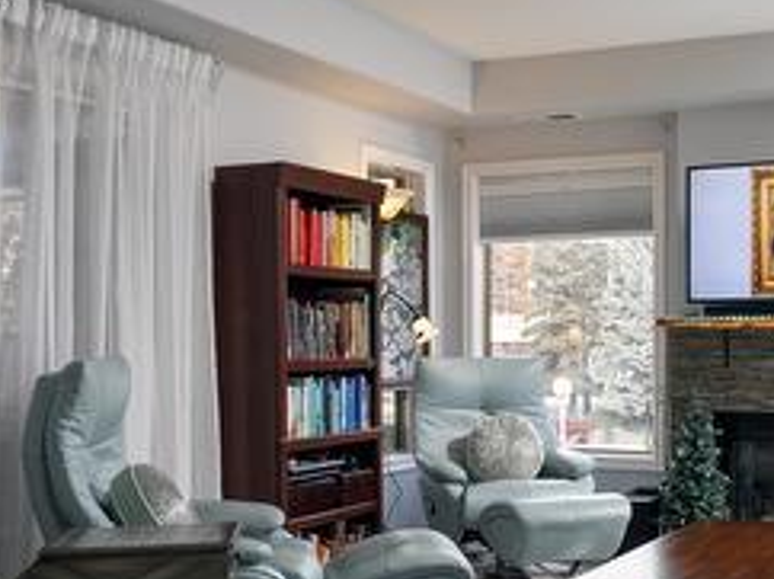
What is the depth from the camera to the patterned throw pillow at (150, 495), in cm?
344.5
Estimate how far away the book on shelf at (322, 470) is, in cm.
533.2
